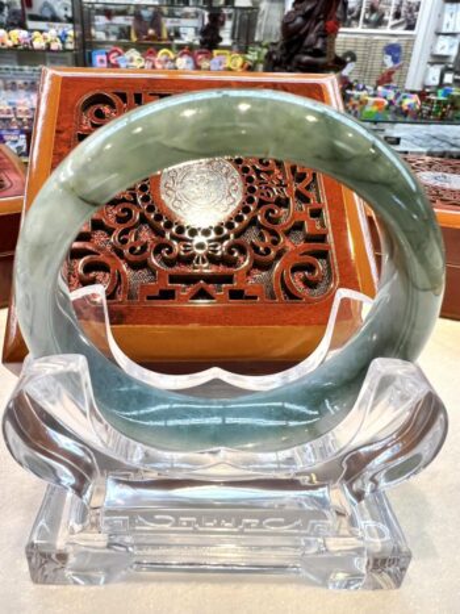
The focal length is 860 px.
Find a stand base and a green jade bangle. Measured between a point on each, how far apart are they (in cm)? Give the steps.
Stand base: pixel (218, 533), depth ≈ 15.5 cm
Green jade bangle: pixel (233, 137), depth ≈ 13.9 cm
Offset across the image ≈ 6.9 cm
Depth offset = 15.5 − 13.9 = 1.6 cm
Total distance = √(offset across the image² + depth offset²) = √(6.9² + 1.6²) = 7.1 cm
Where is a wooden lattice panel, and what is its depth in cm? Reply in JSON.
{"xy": [199, 246], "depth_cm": 20.0}
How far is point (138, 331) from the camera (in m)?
0.19
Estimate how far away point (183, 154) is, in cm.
13.9
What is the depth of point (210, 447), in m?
0.15
